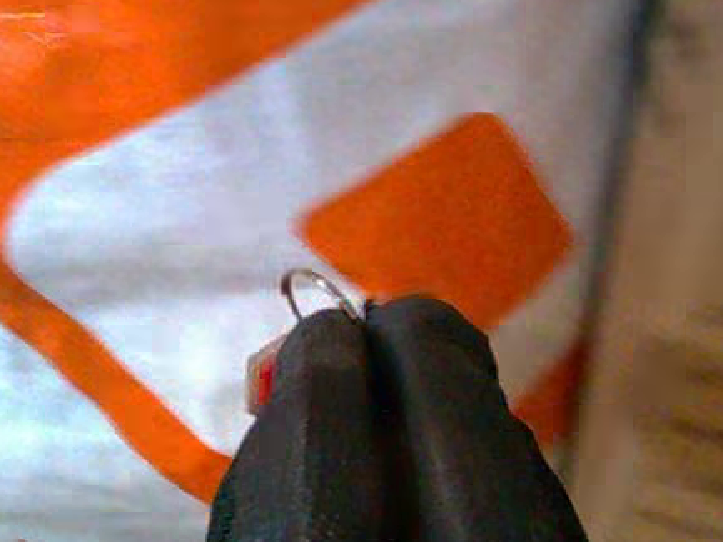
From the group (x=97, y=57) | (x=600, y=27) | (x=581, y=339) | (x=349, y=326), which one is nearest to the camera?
(x=349, y=326)

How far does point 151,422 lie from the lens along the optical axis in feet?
0.64

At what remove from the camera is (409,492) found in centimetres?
6.4

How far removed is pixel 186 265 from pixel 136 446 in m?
0.07

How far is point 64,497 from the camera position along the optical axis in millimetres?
212

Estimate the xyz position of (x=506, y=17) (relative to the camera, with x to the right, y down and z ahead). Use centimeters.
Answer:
(3.2, -5.6, 15.1)

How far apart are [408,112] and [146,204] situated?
0.209ft

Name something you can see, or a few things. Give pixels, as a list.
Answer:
- thin metal ring [323,284]

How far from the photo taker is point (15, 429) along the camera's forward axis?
0.654 feet

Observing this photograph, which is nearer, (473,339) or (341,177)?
(473,339)

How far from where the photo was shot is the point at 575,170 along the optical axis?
0.18m

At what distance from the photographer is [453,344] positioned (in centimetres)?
8.3

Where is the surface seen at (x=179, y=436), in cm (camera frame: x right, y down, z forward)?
(-5.4, 4.9, 19.5)

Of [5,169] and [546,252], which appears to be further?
[546,252]

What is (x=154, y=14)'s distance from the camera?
0.13m

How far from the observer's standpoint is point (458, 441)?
0.214ft

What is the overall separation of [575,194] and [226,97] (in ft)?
0.32

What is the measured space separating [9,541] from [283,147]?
0.583 feet
